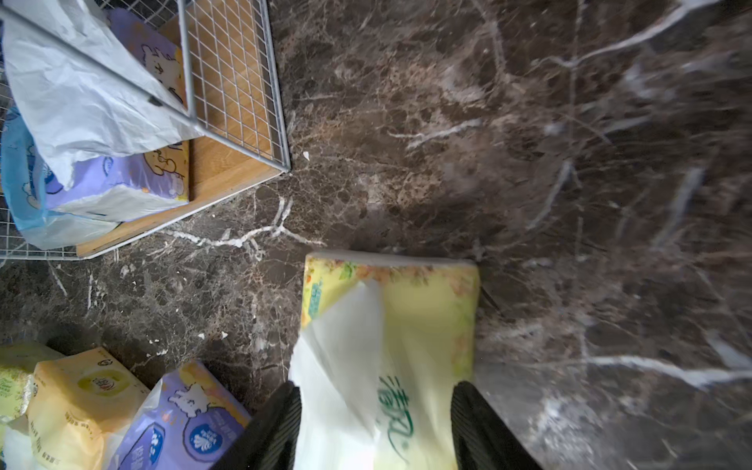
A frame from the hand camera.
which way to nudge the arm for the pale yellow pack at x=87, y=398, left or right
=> left
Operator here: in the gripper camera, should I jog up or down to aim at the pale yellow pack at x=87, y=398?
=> down
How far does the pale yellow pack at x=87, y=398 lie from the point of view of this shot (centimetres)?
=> 22.9 centimeters
